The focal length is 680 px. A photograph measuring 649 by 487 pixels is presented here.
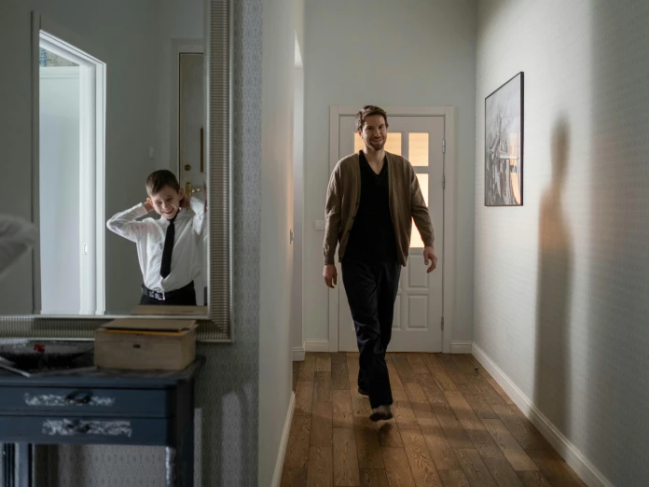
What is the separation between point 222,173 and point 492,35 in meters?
3.10

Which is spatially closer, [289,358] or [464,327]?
[289,358]

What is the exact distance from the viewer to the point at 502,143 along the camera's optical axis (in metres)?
4.22

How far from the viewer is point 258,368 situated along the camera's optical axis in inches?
85.9

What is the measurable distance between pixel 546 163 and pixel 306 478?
1900 mm

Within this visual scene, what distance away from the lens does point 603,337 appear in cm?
267

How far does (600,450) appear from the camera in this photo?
2.67 meters

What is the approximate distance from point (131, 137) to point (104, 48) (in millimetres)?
297

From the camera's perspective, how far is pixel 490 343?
181 inches

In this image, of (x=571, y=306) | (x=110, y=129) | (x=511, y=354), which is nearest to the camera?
(x=110, y=129)

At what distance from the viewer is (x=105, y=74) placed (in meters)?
2.14

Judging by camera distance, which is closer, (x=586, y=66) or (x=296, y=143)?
(x=586, y=66)

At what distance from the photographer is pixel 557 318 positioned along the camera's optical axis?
322cm

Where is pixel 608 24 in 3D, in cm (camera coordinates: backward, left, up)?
(-264, -111, 85)

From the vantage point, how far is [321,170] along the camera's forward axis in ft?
16.8

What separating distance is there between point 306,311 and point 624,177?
121 inches

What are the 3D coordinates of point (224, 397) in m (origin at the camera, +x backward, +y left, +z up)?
(-2.18, 0.32, -0.50)

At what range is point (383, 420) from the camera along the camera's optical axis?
355cm

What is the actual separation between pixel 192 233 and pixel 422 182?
3.23m

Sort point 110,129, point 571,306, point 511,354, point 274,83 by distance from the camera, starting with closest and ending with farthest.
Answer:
point 110,129, point 274,83, point 571,306, point 511,354

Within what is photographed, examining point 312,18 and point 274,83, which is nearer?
point 274,83

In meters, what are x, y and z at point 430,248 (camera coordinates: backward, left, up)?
(-3.69, -0.58, -0.03)

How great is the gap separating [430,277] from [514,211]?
1.31 m
